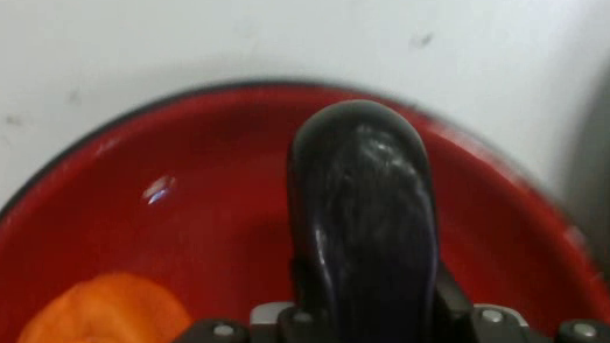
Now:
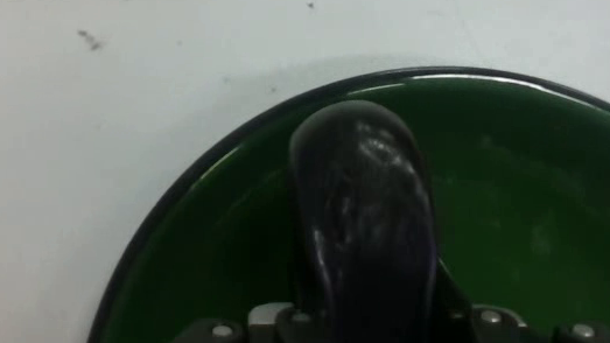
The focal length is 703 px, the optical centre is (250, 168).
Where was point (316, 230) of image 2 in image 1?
moved
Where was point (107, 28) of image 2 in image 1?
out of view
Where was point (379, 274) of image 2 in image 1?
moved
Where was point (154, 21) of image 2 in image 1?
out of view
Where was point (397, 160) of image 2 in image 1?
moved
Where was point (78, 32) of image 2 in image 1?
out of view
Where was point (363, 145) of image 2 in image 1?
moved
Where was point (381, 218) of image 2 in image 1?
moved
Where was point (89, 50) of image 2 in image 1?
out of view
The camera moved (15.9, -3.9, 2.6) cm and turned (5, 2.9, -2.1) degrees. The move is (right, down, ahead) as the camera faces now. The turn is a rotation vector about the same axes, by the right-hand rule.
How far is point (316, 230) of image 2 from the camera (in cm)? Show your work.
Match in image 1: it moved, so can't triangulate
Depth by eye ≈ 15.6 cm
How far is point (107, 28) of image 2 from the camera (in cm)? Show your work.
Match in image 1: out of view, so can't triangulate
Depth by eye ≈ 27.0 cm
